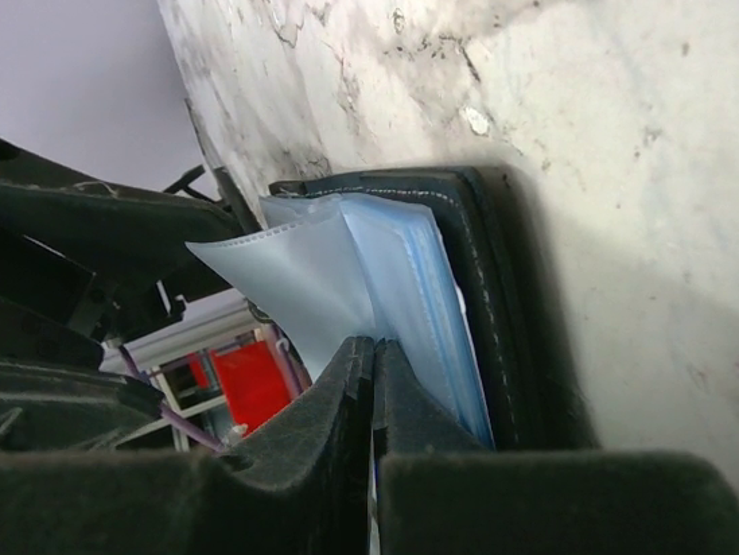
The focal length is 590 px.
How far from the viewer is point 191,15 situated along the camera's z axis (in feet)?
1.14

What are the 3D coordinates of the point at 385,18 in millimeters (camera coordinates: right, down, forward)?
(3, -40, 91)

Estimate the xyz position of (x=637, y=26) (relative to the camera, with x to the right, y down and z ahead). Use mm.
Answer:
(22, -20, 46)

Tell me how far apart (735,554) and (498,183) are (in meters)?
0.05

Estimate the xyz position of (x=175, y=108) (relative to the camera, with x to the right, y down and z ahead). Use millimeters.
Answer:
(-222, -195, 680)

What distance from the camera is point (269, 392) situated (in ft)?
2.75

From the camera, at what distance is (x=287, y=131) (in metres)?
0.20

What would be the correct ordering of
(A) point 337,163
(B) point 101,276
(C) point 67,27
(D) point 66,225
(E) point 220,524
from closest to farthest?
(E) point 220,524
(A) point 337,163
(D) point 66,225
(B) point 101,276
(C) point 67,27

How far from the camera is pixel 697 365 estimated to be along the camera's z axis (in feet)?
0.17

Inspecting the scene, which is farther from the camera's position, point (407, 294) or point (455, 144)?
point (407, 294)

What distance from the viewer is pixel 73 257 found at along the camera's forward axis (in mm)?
210

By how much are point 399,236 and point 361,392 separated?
0.03 metres

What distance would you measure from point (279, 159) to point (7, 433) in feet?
0.42

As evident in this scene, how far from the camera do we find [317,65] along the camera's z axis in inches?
5.36

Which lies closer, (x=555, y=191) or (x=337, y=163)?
(x=555, y=191)

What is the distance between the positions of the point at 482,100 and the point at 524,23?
0.01 m

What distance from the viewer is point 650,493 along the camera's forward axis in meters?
0.03

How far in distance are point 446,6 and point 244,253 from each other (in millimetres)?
95

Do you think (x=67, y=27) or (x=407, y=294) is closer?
(x=407, y=294)

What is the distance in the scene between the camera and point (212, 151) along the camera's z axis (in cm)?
57.9

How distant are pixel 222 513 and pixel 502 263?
47mm

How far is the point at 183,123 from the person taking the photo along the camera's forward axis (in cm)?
69.1

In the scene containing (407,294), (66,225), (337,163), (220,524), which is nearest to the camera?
(220,524)
